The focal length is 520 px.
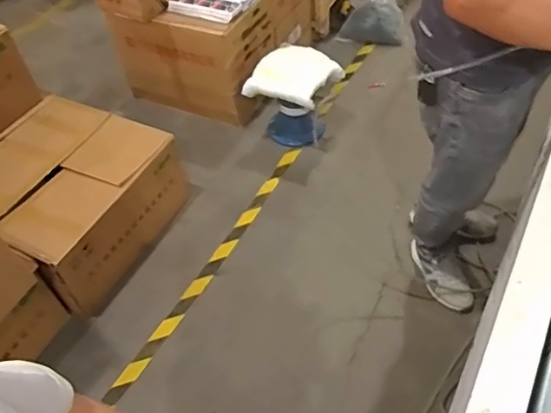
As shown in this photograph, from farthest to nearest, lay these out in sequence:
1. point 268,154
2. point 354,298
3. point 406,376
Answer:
point 268,154 > point 354,298 > point 406,376

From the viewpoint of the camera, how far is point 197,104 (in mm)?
2188

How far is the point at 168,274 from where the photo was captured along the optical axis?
1708 millimetres

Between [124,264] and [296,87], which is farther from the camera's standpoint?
[296,87]

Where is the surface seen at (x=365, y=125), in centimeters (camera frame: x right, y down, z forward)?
(36.4, -32.7, 210.2)

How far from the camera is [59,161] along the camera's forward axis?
1.72m

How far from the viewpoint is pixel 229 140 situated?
7.055 ft

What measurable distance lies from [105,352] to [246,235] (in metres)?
0.59

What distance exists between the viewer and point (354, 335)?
1.52m

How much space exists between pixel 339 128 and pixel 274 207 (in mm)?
478

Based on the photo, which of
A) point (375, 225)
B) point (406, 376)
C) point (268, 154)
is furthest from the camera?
point (268, 154)

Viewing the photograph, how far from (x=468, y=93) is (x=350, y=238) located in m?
0.86

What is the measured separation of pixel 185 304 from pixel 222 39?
3.255 ft

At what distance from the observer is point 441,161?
1.17 metres

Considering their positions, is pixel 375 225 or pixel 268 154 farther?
pixel 268 154

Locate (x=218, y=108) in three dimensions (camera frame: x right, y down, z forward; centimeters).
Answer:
(-23.8, -41.0, 216.4)

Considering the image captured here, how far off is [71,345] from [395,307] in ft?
3.27

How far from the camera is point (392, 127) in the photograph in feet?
6.65

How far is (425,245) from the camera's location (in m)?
1.57

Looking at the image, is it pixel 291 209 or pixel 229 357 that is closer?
pixel 229 357

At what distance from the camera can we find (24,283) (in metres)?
1.33

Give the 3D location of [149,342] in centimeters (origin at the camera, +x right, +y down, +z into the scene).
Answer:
(-38.0, 41.0, 156.7)

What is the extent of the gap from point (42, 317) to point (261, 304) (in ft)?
2.09
